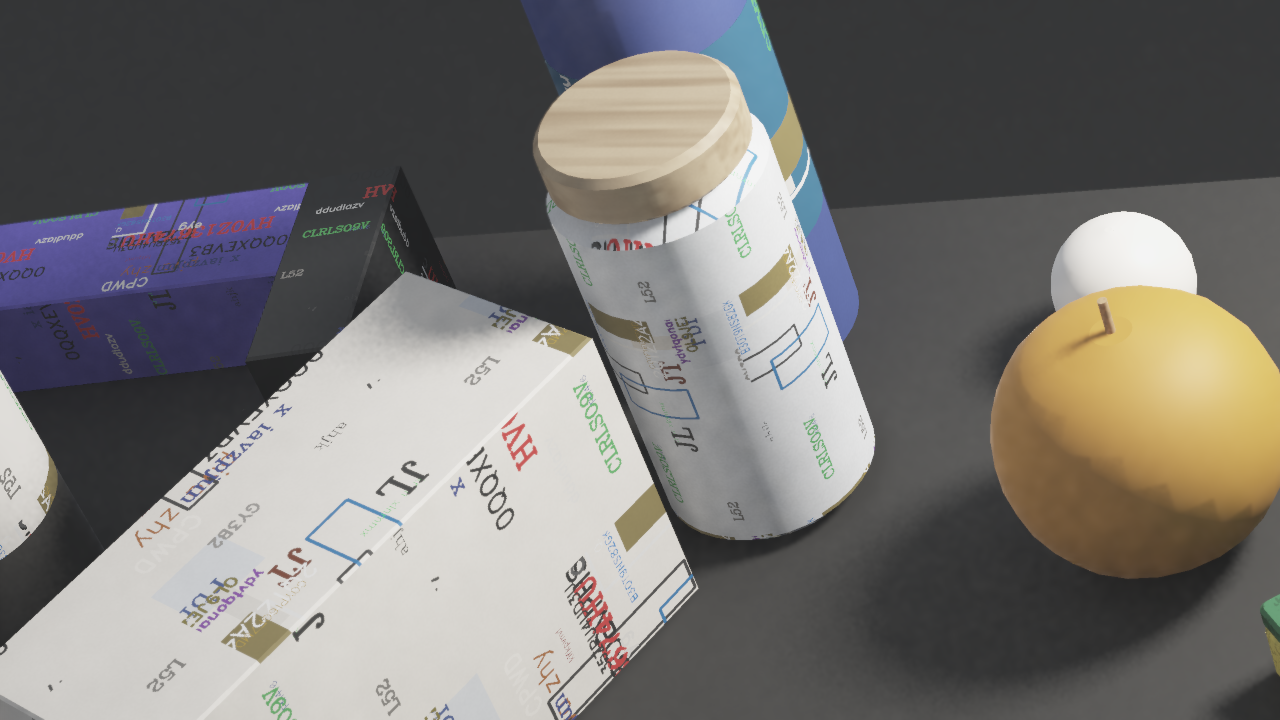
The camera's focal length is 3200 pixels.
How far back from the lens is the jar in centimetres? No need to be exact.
81 cm
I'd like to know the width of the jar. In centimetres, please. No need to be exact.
6 cm
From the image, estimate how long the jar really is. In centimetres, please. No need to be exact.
14 cm
